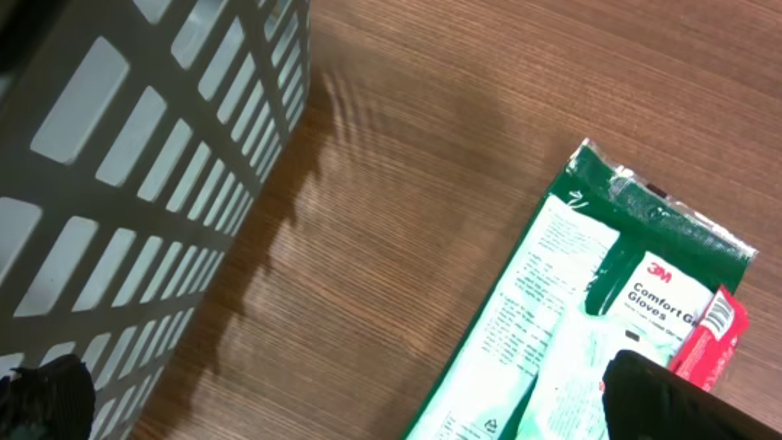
Question: What horizontal-and-vertical displacement aligns the gripper with the grey lattice basket @ (84, 170) in mm? Roughly is fine. Return JSON. Use signs: + is right and up.
Answer: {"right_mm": -69, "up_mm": 30}

Question: Which side of the fingers is the green glove pack @ (576, 344) on, and how far over in mm? Roughly is fine. Return JSON. Positive means right.
Answer: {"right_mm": 128}

Question: Is the grey lattice basket @ (84, 170) beyond where the jaws end up after a 100 mm advance along their pointing direction? Return JSON.
Answer: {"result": false}

